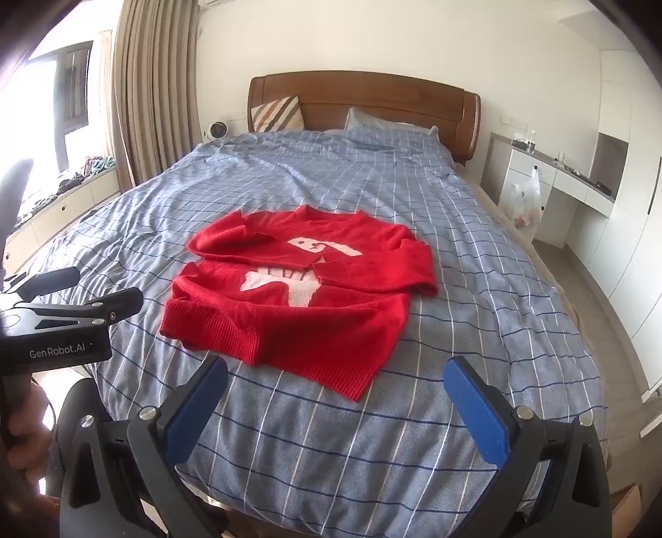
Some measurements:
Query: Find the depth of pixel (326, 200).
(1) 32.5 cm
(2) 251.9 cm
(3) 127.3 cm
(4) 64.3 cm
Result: (4) 64.3 cm
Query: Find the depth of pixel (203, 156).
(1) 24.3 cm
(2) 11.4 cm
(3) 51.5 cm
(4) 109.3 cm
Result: (4) 109.3 cm
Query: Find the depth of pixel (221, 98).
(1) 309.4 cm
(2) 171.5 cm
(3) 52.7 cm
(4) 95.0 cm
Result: (2) 171.5 cm
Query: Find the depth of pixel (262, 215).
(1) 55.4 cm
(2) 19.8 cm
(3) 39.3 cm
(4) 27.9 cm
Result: (1) 55.4 cm
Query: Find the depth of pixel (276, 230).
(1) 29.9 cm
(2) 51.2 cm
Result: (2) 51.2 cm
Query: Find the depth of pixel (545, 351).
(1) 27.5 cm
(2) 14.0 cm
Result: (1) 27.5 cm
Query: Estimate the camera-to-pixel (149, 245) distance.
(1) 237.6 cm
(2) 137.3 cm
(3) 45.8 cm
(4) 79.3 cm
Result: (3) 45.8 cm
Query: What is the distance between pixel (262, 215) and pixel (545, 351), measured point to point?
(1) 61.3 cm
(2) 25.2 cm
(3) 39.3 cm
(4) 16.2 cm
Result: (1) 61.3 cm
